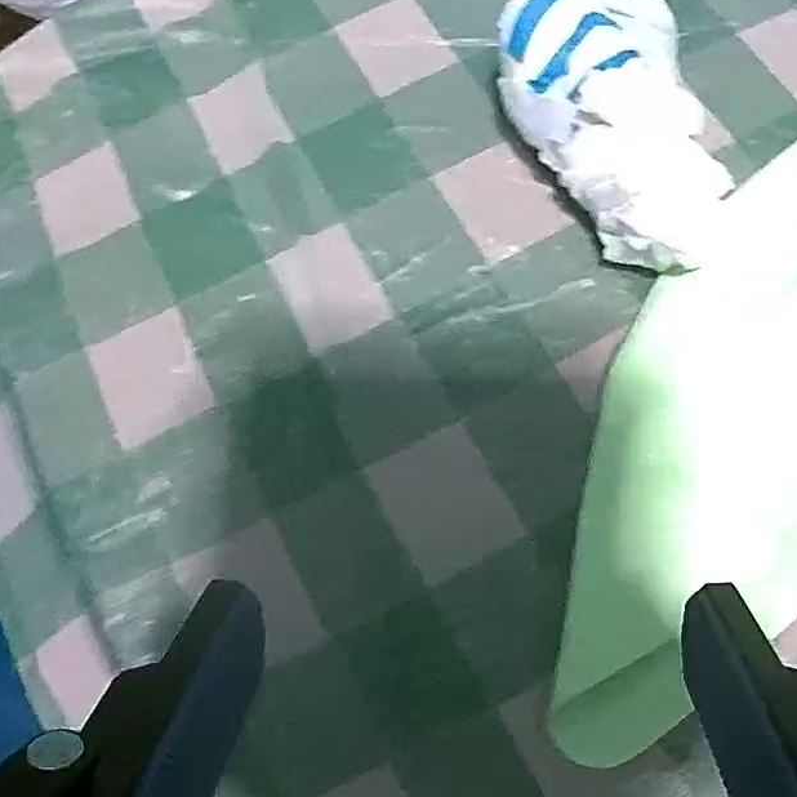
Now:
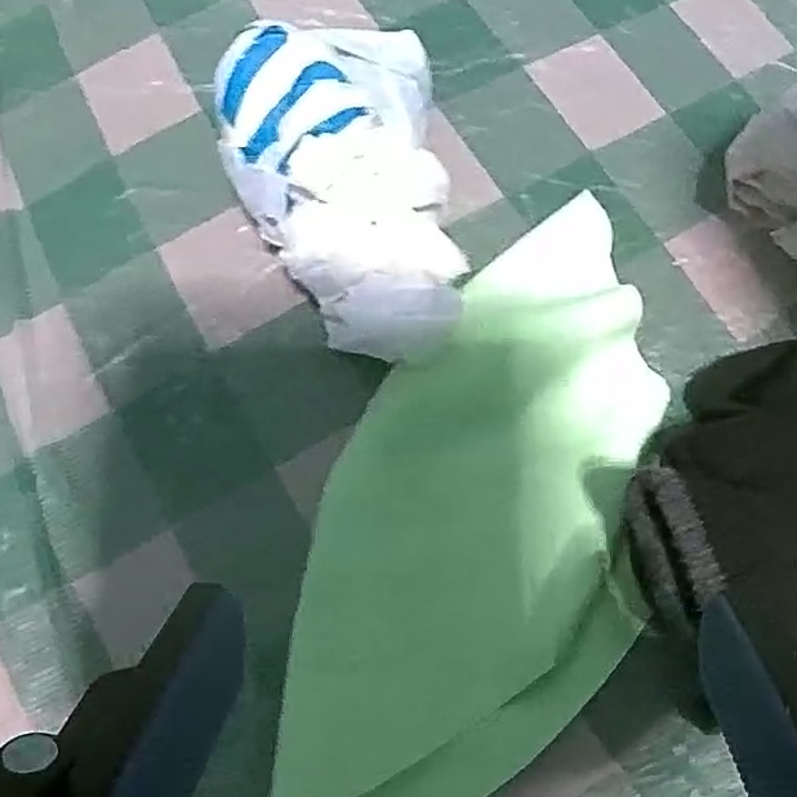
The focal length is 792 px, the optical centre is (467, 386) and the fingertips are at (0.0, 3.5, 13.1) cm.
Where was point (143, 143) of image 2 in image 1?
[407, 88]
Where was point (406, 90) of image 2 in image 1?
[663, 42]
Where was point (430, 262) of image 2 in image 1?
[701, 180]
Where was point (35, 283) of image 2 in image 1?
[313, 204]
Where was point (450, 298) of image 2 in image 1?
[719, 211]
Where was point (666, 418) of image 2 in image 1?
out of view
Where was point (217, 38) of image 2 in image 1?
out of view
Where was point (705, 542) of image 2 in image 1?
out of view
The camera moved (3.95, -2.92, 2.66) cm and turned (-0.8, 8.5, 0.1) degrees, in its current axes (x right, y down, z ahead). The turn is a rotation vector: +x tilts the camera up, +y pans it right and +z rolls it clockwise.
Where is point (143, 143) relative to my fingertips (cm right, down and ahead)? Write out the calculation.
In image 1: (407, 88)
Lens distortion: too large to triangulate
Estimated depth ≈ 20.9 cm
Right of the camera ≈ -9.4 cm
Down from the camera ≈ -7.1 cm
Offset = (right, down, depth) - fingertips = (-9.4, -7.1, 20.9) - (0.0, 3.5, 13.1) = (-9.4, -10.6, 7.8) cm
Between the fingers? no
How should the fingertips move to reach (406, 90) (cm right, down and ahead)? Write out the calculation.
In image 1: (663, 42)
Lens distortion: too large to triangulate
Estimated depth ≈ 18.5 cm
Right of the camera ≈ -1.5 cm
Down from the camera ≈ -7.3 cm
Offset = (right, down, depth) - fingertips = (-1.5, -7.3, 18.5) - (0.0, 3.5, 13.1) = (-1.5, -10.8, 5.4) cm
Between the fingers? no
